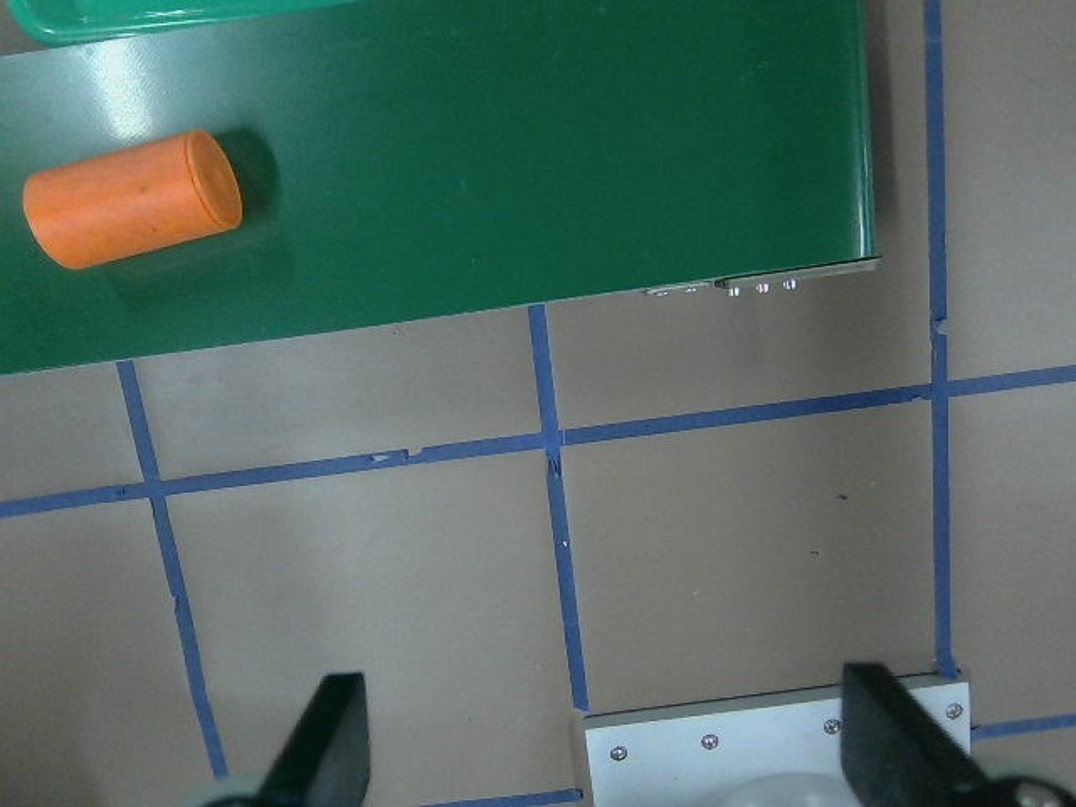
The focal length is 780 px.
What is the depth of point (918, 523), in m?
0.491
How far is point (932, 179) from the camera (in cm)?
44.8
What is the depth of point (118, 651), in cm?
50.3
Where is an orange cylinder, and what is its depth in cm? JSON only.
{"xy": [158, 194], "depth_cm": 35.2}
